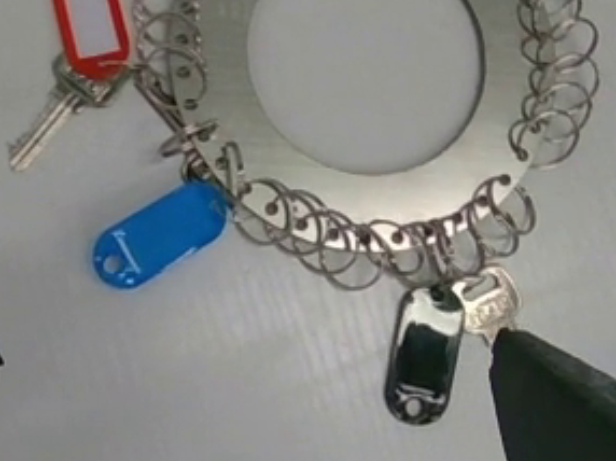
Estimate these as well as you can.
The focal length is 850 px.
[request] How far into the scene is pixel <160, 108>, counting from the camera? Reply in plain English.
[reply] Around 28.3 cm.
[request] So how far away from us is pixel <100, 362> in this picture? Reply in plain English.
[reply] That's 27.0 cm.
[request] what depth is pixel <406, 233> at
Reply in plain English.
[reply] Pixel <406, 233> sits about 29.3 cm away.
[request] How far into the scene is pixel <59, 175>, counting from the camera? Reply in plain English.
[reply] Pixel <59, 175> sits about 27.5 cm away.
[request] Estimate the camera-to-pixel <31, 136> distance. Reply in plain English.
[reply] The camera is 27.4 cm from pixel <31, 136>.
